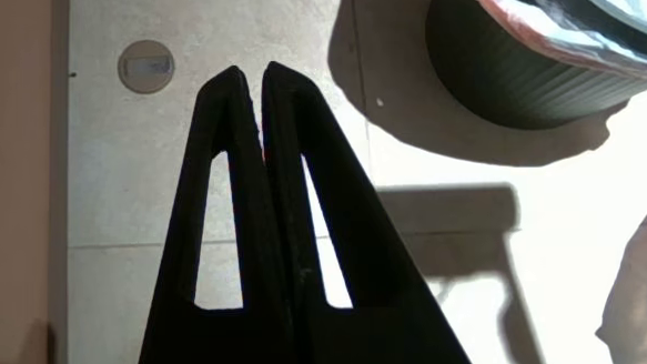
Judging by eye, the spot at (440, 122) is 0.750 meters from the camera.
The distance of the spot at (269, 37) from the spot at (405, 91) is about 0.149 meters.
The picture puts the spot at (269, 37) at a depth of 0.741 meters.
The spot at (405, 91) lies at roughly 0.752 meters from the camera.
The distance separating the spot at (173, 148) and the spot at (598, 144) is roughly 0.420 meters.
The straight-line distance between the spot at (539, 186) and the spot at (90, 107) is 0.452 meters.
